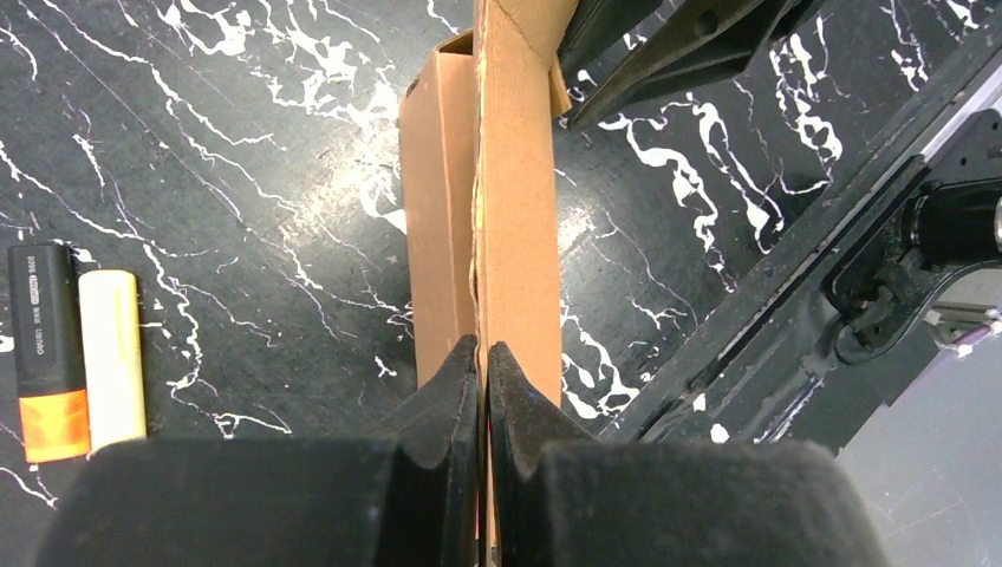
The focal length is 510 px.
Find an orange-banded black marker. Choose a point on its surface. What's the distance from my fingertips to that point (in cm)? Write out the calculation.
Where the fingertips would meet: pixel (483, 349), depth ≈ 14.9 cm
Orange-banded black marker: pixel (39, 268), depth ≈ 24.4 cm
Forward = object depth - fingertip depth = 24.4 - 14.9 = 9.5 cm
Right of the fingertips ≈ -21.6 cm
Down from the fingertips ≈ -2.7 cm
Total distance = √(forward² + right² + down²) = √(9.5² + (-21.6)² + (-2.7)²) = 23.8 cm
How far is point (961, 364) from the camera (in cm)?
40.3
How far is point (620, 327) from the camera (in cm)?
33.2
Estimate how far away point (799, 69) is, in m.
0.35
